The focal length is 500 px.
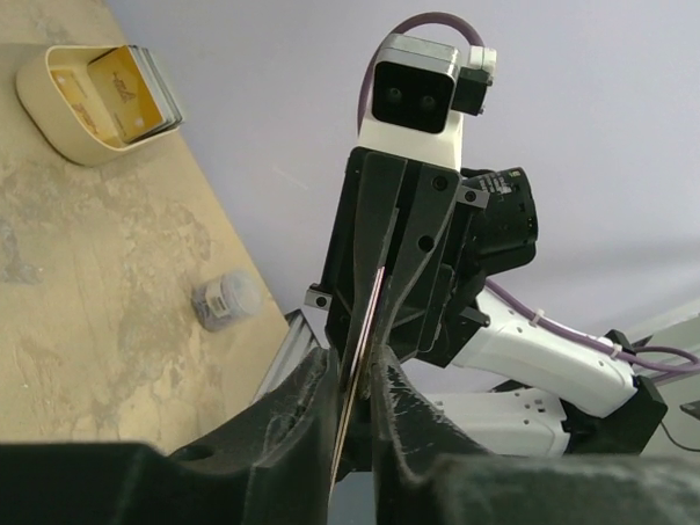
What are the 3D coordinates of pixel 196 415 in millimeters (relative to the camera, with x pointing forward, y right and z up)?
(498, -152, -152)

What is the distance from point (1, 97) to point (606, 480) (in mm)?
529

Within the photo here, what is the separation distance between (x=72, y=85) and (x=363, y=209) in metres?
0.41

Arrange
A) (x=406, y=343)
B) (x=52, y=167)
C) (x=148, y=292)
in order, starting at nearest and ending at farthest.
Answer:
(x=406, y=343) → (x=52, y=167) → (x=148, y=292)

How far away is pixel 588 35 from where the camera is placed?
0.63 meters

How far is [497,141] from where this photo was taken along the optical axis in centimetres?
68.4

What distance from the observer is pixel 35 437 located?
344 millimetres

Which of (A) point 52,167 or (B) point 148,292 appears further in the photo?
(B) point 148,292

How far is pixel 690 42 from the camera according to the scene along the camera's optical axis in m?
0.62

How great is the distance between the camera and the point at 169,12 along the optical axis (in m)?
0.67

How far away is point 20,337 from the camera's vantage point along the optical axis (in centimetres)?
36.2

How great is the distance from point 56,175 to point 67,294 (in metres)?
0.12

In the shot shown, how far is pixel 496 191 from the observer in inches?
13.05

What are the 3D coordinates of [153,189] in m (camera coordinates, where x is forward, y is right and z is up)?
(0.583, -0.223, 0.083)

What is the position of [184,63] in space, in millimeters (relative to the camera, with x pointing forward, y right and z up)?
(687, -221, 268)

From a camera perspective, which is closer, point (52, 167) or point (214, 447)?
point (214, 447)

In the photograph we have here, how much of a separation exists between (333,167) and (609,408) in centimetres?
46.4

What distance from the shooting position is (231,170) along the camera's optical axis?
0.73m

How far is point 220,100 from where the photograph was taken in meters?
0.70

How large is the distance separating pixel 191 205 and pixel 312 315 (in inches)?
10.66

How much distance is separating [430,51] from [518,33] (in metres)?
0.46

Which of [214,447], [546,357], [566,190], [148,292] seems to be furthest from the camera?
[566,190]

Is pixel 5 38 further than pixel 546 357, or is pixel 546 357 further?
pixel 5 38
